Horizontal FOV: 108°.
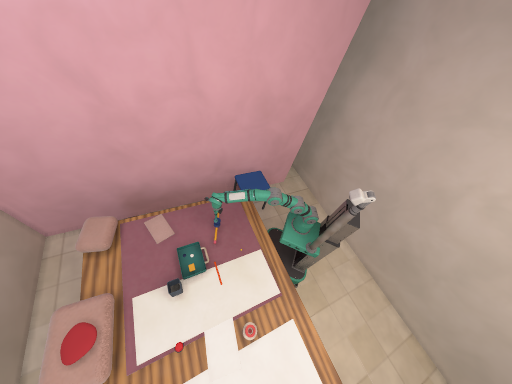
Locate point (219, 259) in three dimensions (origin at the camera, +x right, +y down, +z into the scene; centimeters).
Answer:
(-27.5, 50.8, 139.1)

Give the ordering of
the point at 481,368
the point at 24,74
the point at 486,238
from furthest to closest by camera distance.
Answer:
the point at 481,368 → the point at 486,238 → the point at 24,74

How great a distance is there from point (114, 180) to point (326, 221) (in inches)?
76.67

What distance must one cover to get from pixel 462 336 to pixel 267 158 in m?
2.522

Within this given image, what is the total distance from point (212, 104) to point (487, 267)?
2.494 metres

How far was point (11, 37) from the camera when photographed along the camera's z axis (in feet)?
2.888

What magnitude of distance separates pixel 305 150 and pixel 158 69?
2.252 m

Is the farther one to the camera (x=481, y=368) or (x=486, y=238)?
(x=481, y=368)

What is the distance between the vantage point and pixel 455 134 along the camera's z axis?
1.404m

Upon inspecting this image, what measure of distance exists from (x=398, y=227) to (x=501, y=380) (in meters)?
1.306

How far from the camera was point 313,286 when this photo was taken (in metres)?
2.136

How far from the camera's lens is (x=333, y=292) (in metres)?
2.139

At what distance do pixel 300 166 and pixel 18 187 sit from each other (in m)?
3.132

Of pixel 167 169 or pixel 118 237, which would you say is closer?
pixel 118 237

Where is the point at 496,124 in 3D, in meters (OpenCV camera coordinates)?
(1.592, -0.447, 1.224)

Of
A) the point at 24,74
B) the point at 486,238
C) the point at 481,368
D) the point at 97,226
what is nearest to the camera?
the point at 24,74

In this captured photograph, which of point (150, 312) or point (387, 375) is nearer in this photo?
point (150, 312)

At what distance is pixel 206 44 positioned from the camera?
120.8 centimetres

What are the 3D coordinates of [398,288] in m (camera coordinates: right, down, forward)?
(1.593, 1.079, 2.067)

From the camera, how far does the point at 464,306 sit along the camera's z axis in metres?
1.580

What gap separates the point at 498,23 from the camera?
3.723 ft

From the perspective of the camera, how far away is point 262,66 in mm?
1465

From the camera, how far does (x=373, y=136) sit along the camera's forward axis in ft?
6.404
